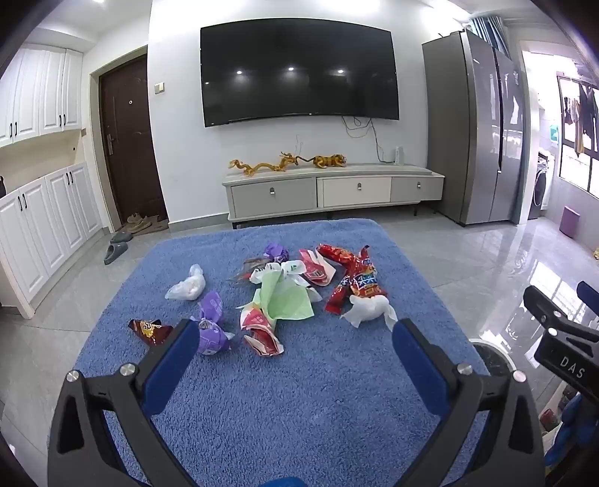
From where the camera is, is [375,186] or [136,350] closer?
[136,350]

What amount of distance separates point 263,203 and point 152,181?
1.55 m

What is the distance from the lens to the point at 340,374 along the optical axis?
22.4 centimetres

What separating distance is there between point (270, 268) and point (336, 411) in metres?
0.21

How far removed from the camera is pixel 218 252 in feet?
1.57

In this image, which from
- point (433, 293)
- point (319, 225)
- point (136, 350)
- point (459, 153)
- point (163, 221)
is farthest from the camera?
point (163, 221)

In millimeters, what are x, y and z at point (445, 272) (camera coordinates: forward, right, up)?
(1106, 847, -115)

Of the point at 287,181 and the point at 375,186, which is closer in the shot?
the point at 287,181

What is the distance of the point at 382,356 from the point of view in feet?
0.78

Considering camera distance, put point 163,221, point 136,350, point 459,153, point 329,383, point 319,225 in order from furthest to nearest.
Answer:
point 163,221 > point 459,153 > point 319,225 > point 136,350 > point 329,383

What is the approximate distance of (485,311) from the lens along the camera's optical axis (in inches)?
31.91

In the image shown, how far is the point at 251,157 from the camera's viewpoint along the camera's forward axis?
166.1 cm

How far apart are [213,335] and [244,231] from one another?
13.78 inches

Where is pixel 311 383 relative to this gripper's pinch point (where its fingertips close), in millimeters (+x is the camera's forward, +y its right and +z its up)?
(87, 17, -105)

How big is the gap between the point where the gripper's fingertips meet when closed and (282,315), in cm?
16.6

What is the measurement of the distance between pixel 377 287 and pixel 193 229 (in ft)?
6.07

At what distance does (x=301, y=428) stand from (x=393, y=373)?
0.378ft

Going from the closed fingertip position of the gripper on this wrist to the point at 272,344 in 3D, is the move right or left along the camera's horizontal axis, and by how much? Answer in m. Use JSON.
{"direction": "left", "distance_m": 0.028}

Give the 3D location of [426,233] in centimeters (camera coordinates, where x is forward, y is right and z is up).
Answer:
(152.0, 97.1, 14.2)

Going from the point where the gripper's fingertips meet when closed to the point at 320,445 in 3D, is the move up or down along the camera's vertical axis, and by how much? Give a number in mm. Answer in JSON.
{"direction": "down", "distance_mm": 141}

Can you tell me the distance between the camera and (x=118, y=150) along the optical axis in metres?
1.85

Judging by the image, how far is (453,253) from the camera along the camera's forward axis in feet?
4.15

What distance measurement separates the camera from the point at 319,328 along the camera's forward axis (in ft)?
0.94

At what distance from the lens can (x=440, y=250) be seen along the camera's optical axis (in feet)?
4.30

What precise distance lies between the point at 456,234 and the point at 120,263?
265.7 cm

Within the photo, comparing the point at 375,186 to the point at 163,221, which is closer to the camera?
the point at 375,186

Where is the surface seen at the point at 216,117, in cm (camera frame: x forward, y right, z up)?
(140.4, -58.3, 99.0)
